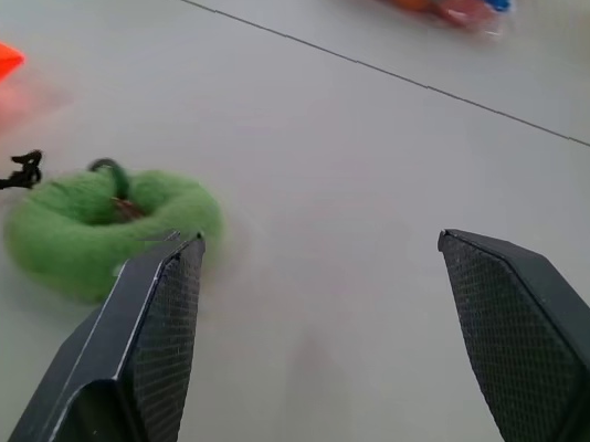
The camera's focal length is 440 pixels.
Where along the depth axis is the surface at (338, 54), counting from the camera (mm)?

Seen from the camera, the surface at (338, 54) lies at a depth of 292 mm.

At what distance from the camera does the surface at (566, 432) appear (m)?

The distance between the lens and the surface at (566, 432) is 0.061 m.

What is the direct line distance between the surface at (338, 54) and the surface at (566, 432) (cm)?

As the crow flies, the surface at (338, 54) to the surface at (566, 432) is 27.0 cm.

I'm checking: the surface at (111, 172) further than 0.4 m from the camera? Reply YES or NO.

NO

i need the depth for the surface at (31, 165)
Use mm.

From where the picture was taken, the surface at (31, 165) is about 173 mm away.

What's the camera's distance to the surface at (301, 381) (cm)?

The z-distance from the camera to the surface at (301, 381) is 13.4 cm.

